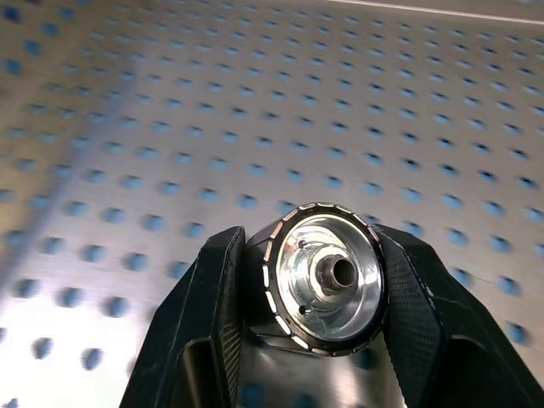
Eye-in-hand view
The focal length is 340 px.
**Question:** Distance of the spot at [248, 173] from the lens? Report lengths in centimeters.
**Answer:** 13.6 centimeters

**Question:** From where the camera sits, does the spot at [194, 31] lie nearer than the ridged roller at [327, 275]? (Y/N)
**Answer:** N

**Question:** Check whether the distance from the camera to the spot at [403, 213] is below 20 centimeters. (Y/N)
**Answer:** Y

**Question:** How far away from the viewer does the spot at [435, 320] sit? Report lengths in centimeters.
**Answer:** 6.3 centimeters

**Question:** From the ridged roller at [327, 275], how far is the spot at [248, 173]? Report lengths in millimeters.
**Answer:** 66 millimeters

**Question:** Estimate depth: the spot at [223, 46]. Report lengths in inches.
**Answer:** 7.2 inches

